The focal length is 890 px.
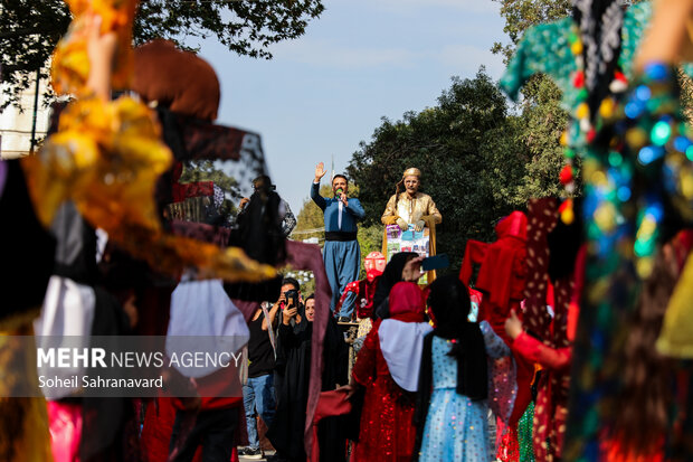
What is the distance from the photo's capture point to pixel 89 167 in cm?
236

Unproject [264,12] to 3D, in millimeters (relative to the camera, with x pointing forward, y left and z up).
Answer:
(13383, 1235, 3276)

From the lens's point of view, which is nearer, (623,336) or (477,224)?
(623,336)

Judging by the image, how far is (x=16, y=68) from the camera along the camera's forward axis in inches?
486

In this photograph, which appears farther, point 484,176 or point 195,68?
point 484,176

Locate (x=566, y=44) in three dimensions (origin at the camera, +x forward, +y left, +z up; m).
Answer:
(3.57, -0.88, 0.75)

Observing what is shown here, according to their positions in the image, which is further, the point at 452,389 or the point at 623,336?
the point at 452,389

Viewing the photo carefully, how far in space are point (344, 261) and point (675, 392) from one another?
36.3 feet

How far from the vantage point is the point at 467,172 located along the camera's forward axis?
28094 millimetres

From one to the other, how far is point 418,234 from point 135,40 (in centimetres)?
485

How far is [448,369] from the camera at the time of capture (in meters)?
5.64

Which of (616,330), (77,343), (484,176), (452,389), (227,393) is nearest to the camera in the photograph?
(616,330)

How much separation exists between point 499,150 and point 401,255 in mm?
20471

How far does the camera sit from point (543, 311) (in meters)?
4.30

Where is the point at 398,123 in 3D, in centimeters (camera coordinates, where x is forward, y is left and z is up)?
(3195, -186, 385)

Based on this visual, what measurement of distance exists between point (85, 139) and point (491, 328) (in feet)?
12.8

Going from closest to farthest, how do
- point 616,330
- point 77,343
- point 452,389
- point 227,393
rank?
point 616,330
point 77,343
point 227,393
point 452,389

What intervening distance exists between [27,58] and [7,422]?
1058 cm

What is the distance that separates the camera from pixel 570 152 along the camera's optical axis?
335 centimetres

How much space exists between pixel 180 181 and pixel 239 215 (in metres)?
0.36

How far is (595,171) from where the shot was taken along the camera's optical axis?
2320 millimetres

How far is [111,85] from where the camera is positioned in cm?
275

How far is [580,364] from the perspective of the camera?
2.23 meters
